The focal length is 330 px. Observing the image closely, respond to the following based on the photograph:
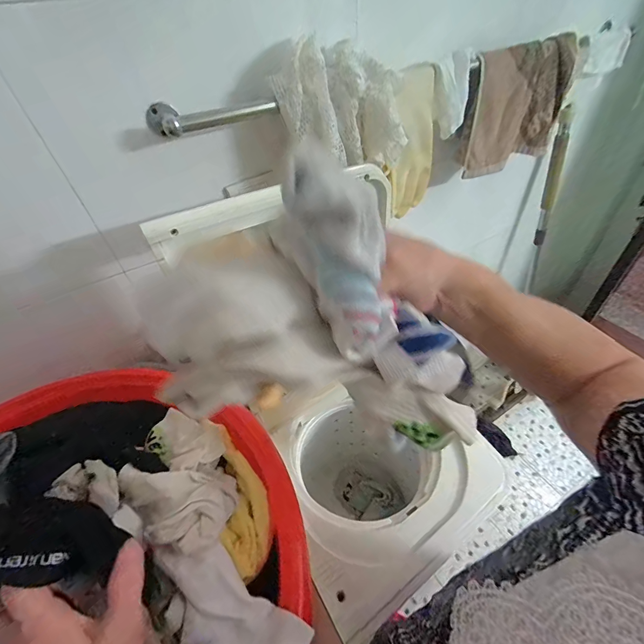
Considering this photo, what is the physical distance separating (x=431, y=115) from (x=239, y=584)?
27.14 inches

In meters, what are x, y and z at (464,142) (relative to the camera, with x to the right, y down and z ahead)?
(0.281, -0.355, 0.644)

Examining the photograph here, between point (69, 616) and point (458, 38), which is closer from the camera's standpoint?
point (69, 616)

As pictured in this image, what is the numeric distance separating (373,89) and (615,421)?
44.5 centimetres

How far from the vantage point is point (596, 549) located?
0.202 m

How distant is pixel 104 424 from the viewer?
0.430 meters

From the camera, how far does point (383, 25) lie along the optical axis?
4.480ft

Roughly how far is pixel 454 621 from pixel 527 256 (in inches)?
45.93

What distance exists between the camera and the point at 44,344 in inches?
25.11

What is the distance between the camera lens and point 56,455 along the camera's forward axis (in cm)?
38.9

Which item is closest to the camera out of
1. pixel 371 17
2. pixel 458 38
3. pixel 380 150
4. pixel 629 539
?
pixel 629 539

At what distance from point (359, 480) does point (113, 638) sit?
30.07 inches

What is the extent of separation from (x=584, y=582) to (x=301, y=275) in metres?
0.250

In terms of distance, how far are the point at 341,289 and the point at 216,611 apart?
12.21 inches

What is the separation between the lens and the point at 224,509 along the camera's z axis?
0.309 metres

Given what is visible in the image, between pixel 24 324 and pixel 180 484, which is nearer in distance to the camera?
pixel 180 484

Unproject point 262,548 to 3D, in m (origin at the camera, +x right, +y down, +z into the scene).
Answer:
(-0.063, 0.237, 0.342)

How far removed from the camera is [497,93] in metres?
0.597

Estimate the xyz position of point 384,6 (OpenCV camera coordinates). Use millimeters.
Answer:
(255, -1288, 1330)

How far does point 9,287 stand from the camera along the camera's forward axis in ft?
1.982

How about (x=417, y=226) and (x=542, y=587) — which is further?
(x=417, y=226)

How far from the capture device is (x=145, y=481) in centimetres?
31.6

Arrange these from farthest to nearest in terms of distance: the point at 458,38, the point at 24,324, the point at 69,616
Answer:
1. the point at 458,38
2. the point at 24,324
3. the point at 69,616
